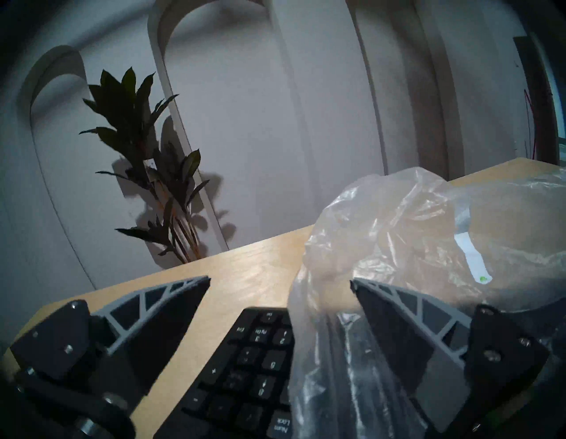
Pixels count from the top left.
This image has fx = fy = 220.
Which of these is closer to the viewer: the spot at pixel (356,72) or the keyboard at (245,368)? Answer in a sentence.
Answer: Looking at the spot at pixel (356,72) and the keyboard at (245,368), the camera sits closer to the keyboard at (245,368).
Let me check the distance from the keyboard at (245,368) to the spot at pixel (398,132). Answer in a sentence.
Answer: Measured in 3D, the distance from the keyboard at (245,368) to the spot at pixel (398,132) is 195cm.
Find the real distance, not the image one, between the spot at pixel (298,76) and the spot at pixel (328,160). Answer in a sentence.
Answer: The distance of the spot at pixel (298,76) from the spot at pixel (328,160) is about 56cm.
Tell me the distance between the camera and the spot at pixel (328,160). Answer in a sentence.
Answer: In camera coordinates, the spot at pixel (328,160) has a depth of 144cm.
